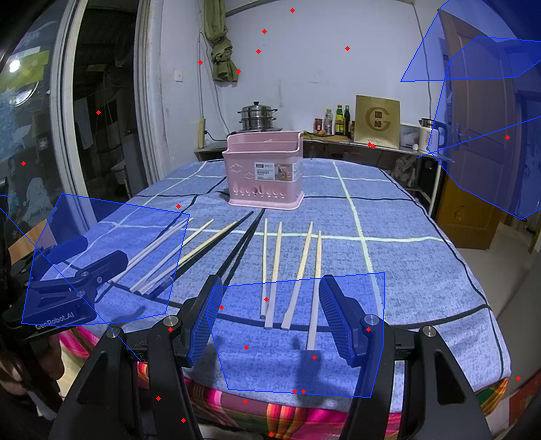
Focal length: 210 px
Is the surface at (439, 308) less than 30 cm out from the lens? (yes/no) Yes.
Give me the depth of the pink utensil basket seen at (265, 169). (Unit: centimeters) 36.6
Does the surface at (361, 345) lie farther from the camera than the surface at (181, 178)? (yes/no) No.
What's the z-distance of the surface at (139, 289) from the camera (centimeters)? 22.0
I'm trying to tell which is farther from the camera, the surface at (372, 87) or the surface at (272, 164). surface at (372, 87)
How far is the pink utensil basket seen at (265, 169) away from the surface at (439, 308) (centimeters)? 34.4
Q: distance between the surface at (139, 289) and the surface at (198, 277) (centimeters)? 8.3
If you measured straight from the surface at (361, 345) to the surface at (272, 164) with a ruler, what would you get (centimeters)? 33.3
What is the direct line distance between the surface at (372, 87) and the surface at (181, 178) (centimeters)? 157.6
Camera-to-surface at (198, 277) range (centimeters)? 24.2
